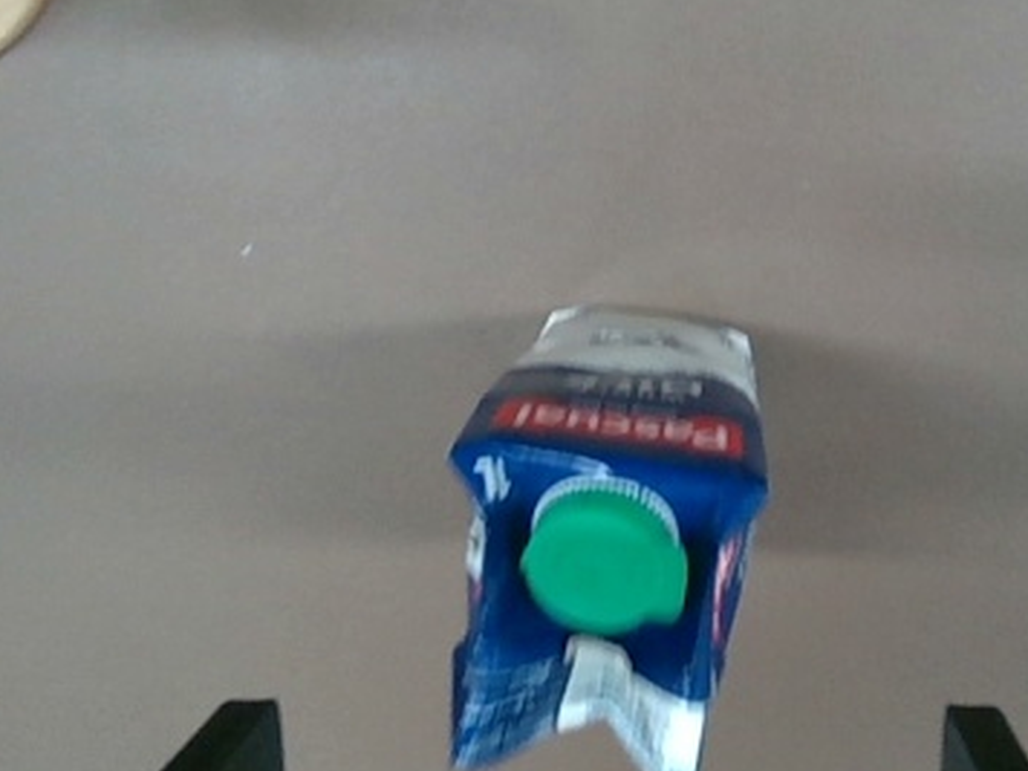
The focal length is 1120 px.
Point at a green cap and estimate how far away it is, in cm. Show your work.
Pixel: (604, 558)
Endpoints: (524, 555), (682, 555)
Apparent size = 682 − 524 = 158 px
Actual size ≈ 3.2 cm
Distance from the camera = focal length × actual size / apparent size = 1120 × 3.2 / 158 = 22.7 cm
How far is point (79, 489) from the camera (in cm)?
43.3
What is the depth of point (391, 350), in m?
0.422
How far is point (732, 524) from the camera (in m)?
0.236
